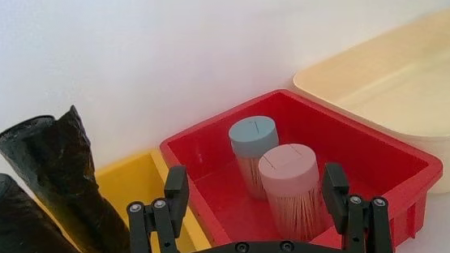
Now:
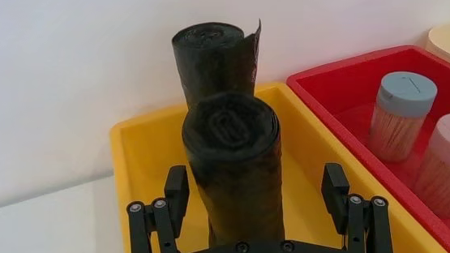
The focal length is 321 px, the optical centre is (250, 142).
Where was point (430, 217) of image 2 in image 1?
hidden
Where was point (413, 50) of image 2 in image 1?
[280, 93]
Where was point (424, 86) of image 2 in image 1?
[264, 126]
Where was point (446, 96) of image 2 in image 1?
[308, 128]
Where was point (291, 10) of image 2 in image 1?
[145, 86]
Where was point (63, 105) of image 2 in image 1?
out of view
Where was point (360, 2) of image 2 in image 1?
[213, 64]
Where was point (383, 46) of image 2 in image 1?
[257, 95]
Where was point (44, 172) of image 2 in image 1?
out of view
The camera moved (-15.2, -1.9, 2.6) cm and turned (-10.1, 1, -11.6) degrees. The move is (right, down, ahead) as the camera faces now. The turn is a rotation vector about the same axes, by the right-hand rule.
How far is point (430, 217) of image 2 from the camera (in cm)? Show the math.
In image 1: hidden, so can't triangulate
Depth by eye: about 22.2 cm
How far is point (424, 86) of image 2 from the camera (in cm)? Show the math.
In image 1: (264, 126)
Lens distortion: small
Corrected for the turn = (264, 126) rotated by (10.1, -1, 11.6) degrees = (267, 71)
Parallax in x = 267 - 424 = -157 px
Pixels from centre = 267 - 250 = 17 px
Depth = (focal length * move right - pixels from centre * move ahead) / parallax = (321 * (-15.2) - 17 * 2.6) / (-157) = (-4879.2 - 44.2) / (-157) = -4923.4 / (-157) = 31.4 cm
